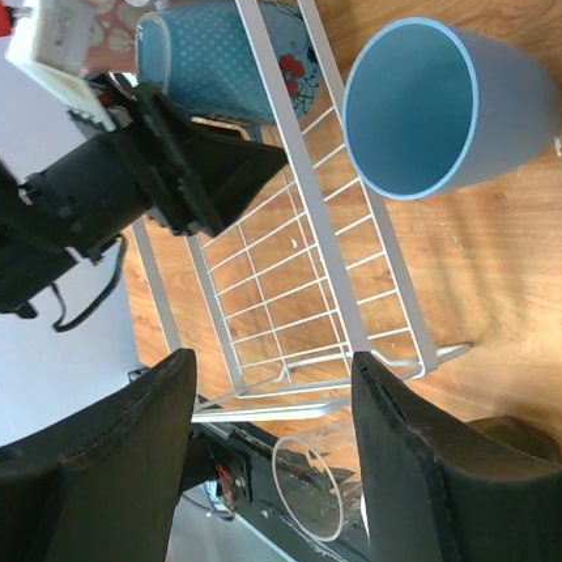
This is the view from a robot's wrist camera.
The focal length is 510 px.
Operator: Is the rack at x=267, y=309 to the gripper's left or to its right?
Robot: left
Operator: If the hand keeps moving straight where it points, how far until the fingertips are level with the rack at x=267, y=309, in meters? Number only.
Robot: 0.25
